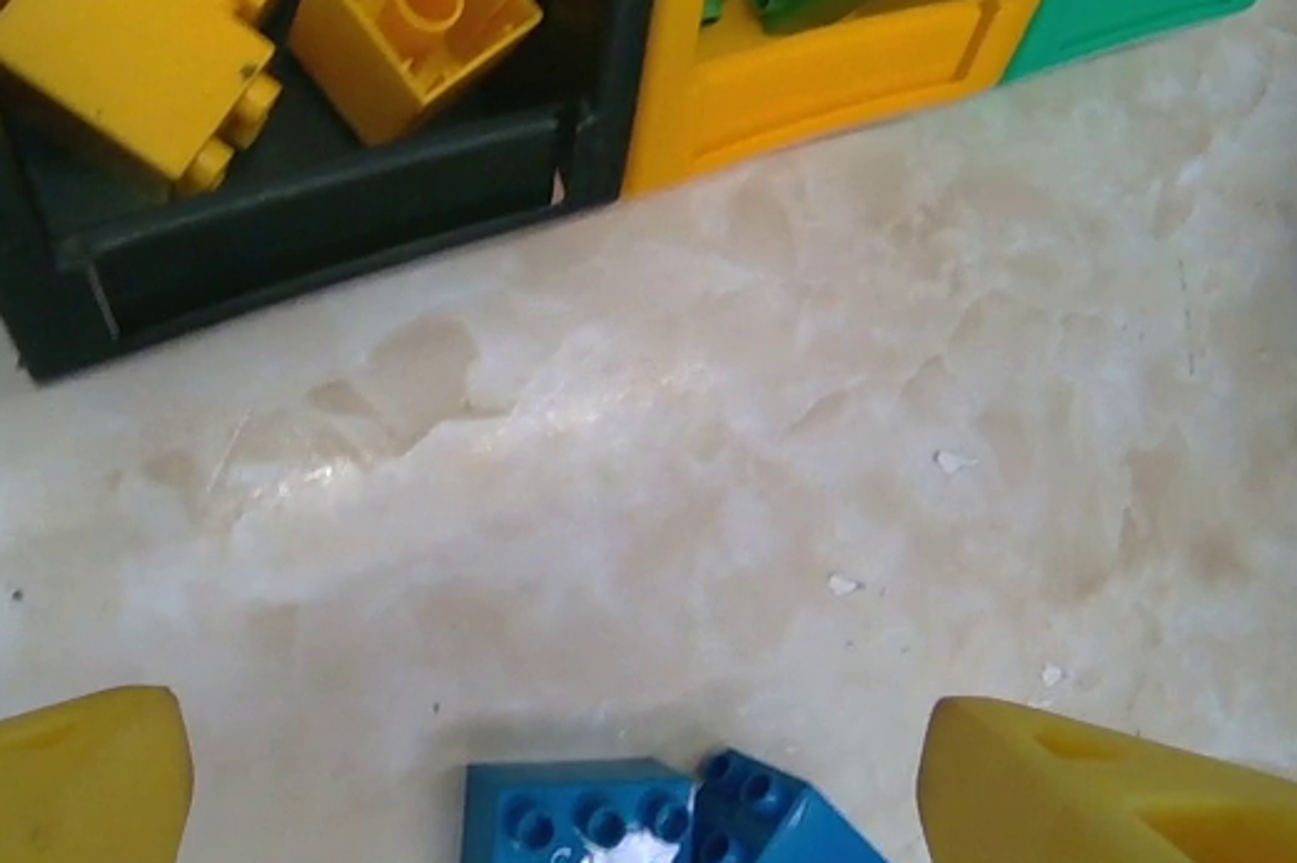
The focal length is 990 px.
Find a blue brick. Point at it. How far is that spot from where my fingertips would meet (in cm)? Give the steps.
Where the fingertips would meet: at (555, 742), depth: about 9.4 cm
Blue brick: at (577, 849), depth: about 20.6 cm
Ahead = object depth - fingertip depth = 20.6 - 9.4 = 11.2 cm
Right of the fingertips: about 0.6 cm
Down from the fingertips: about 6.4 cm
Total distance = sqrt(ahead^2 + right^2 + down^2) = sqrt(11.2^2 + 0.6^2 + 6.4^2) = 12.9 cm
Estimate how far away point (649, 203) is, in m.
0.25
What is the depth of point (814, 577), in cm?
25.9
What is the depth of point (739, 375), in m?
0.26
